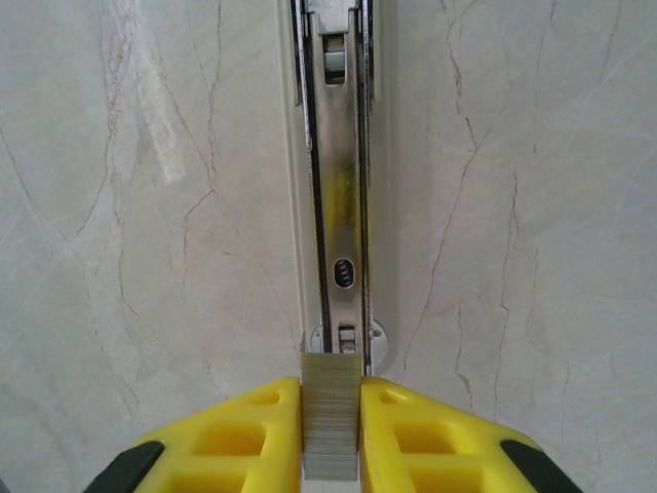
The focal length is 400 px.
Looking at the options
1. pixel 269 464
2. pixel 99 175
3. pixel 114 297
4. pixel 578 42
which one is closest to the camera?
pixel 269 464

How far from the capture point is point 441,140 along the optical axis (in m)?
0.124

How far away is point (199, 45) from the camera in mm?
119

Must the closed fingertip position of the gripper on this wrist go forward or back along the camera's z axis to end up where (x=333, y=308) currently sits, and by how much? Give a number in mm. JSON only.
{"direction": "forward", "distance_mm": 26}

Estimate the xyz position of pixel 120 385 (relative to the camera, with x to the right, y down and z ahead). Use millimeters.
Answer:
(-92, 63, 182)

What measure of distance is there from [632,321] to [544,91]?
92 millimetres

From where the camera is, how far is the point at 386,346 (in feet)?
0.490

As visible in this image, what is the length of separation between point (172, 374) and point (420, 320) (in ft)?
0.357

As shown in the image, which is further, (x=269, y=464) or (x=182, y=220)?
(x=182, y=220)

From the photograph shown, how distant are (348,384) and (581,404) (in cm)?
13.4

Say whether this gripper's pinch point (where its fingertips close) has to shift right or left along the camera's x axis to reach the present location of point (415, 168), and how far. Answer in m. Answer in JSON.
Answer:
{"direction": "right", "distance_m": 0.028}

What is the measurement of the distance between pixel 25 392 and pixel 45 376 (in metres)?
0.018

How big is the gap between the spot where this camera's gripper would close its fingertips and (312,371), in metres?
0.014

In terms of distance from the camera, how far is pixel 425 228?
0.137 metres

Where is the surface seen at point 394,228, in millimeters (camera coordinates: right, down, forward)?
(24, -7, 138)

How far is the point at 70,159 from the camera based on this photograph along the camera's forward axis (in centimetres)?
13.7

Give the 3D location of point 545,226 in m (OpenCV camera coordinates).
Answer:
(0.074, -0.007, 0.133)

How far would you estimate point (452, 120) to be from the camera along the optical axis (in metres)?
0.122

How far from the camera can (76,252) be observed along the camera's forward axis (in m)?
0.153

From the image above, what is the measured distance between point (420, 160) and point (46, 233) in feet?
0.456

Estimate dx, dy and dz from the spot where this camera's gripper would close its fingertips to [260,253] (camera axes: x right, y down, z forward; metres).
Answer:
(-0.025, -0.033, 0.054)

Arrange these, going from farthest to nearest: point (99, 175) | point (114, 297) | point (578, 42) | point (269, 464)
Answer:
point (114, 297) → point (99, 175) → point (578, 42) → point (269, 464)

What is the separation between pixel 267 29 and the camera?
11.5cm

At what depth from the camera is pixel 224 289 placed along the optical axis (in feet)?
0.507

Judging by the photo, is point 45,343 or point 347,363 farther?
point 45,343

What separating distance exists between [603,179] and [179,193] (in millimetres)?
138
